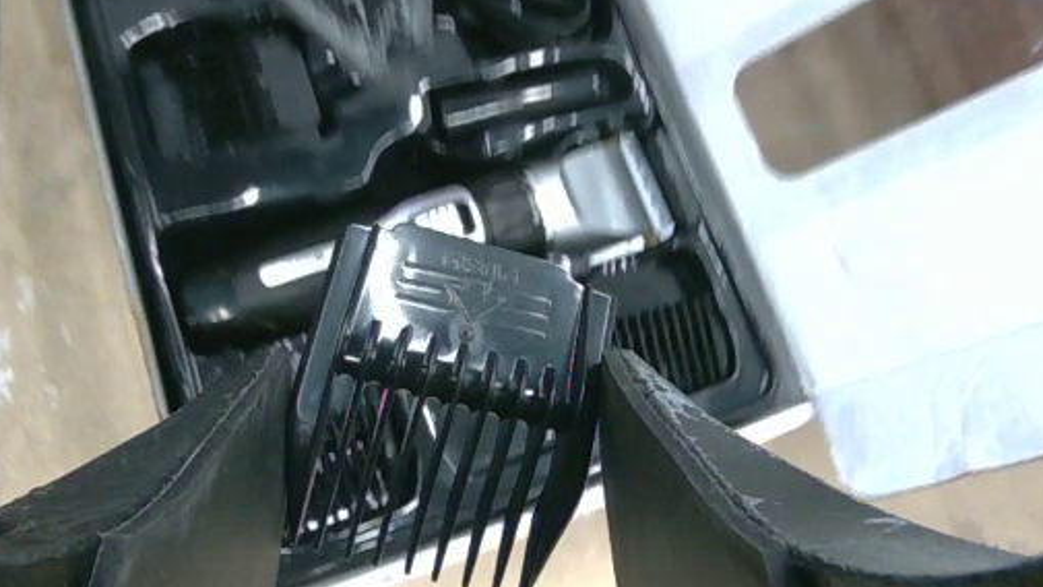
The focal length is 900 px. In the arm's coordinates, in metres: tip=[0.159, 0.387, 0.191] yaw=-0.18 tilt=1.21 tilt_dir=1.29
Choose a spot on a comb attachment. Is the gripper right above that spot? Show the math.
Comb attachment: at (459, 340)
Going straight down, the gripper lands at: (449, 377)
Offset right in the image ~ -0.002 m
Offset up in the image ~ 0.004 m
Image right, in the arm's axes = (cos(yaw), sin(yaw)) = (cos(-0.18), sin(-0.18)) = (0.984, -0.179)
Image up, in the arm's axes = (-sin(yaw), cos(yaw)) = (0.179, 0.984)
Move = offset right * image right + offset up * image up = -0.002 * (0.984, -0.179) + 0.004 * (0.179, 0.984) = (-0.001, 0.004) m
Goal = tip + move = (0.159, 0.387) + (-0.001, 0.004) = (0.158, 0.391) m
Distance to move = sqrt((-0.001)**2 + 0.004**2) = 0.004 m
Lined up (within 0.02 m)? 0.004 < 0.02, so yes
